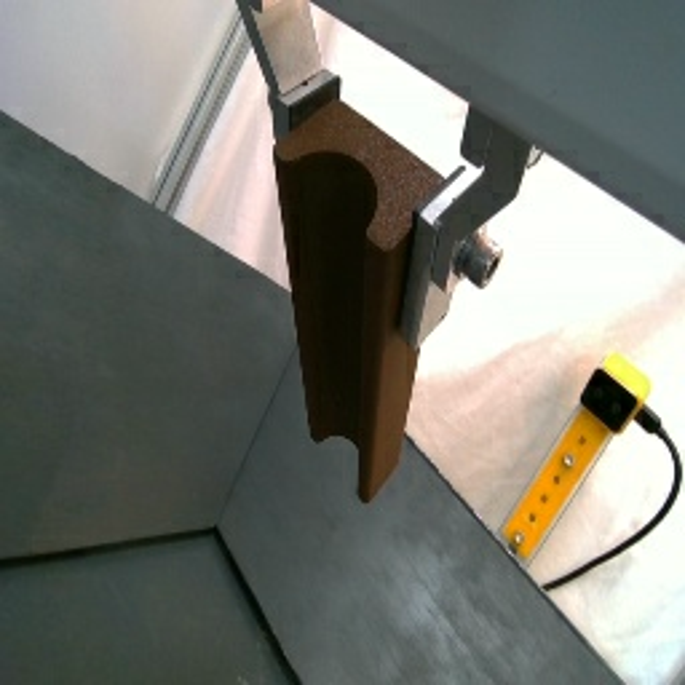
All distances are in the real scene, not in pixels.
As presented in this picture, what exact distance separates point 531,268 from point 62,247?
0.473 meters

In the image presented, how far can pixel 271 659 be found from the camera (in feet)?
1.105

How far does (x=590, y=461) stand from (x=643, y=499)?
7.6 cm

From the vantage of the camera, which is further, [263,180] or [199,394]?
[263,180]

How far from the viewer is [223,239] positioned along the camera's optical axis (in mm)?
787

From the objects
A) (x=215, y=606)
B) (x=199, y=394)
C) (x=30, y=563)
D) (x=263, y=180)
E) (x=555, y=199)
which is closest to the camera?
(x=30, y=563)

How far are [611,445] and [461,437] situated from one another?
159 mm

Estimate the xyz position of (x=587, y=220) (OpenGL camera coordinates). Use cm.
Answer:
(29.5, 10.9, -48.4)

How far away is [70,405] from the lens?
0.934 ft

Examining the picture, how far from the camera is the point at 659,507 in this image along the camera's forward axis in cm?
42.8

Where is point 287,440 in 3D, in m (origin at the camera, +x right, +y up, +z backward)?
(-0.050, -0.076, -0.446)

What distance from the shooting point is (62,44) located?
0.622 metres

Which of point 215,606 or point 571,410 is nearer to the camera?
point 215,606

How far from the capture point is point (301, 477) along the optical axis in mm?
423

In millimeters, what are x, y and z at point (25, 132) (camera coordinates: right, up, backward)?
(-205, 106, -274)

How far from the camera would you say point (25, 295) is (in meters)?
0.266

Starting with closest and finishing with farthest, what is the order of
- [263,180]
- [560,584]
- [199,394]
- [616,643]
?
[199,394] → [616,643] → [560,584] → [263,180]

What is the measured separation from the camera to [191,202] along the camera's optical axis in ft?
2.701

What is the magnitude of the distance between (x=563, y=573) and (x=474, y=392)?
175mm

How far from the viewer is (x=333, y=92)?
0.448ft

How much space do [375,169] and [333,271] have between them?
0.148 feet

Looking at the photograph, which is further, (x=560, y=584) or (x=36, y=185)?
(x=560, y=584)

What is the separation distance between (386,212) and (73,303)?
265mm
